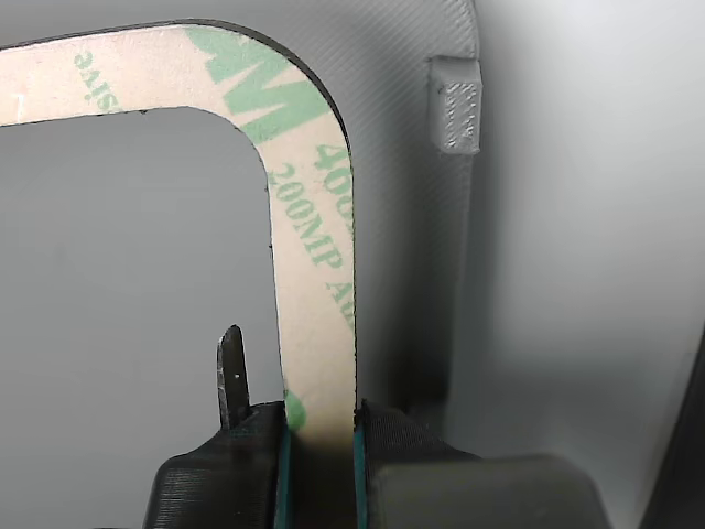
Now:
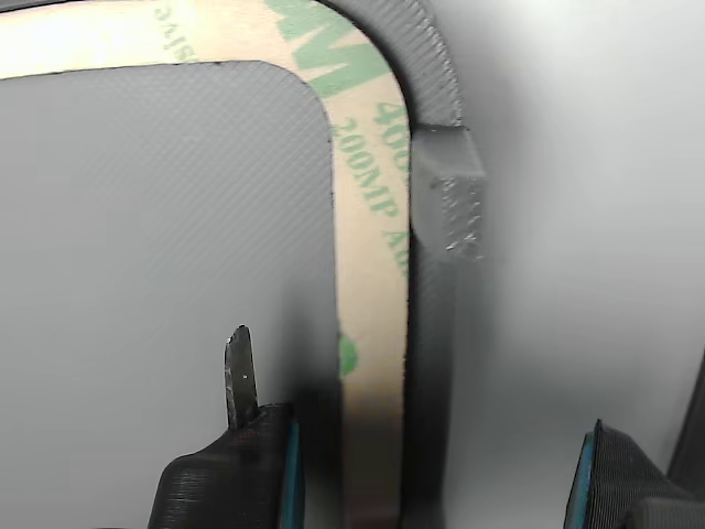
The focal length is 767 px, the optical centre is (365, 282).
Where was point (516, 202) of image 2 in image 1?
[537, 152]
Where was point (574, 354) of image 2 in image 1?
[589, 300]
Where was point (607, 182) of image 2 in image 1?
[619, 140]
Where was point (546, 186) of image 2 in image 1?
[564, 140]
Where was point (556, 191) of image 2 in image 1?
[573, 145]
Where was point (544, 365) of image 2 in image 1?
[562, 309]
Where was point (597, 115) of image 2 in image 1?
[610, 79]
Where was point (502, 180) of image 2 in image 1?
[525, 132]
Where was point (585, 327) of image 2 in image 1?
[599, 275]
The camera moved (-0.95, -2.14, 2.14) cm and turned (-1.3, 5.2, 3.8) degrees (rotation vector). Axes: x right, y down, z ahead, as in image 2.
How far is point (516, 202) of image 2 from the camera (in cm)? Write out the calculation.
Same point in image 1: (537, 152)
Lens distortion: too large to triangulate
Depth by eye ≈ 16.9 cm
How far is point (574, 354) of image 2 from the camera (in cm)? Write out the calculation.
Same point in image 1: (589, 300)
Lens distortion: too large to triangulate
Depth by eye ≈ 18.9 cm
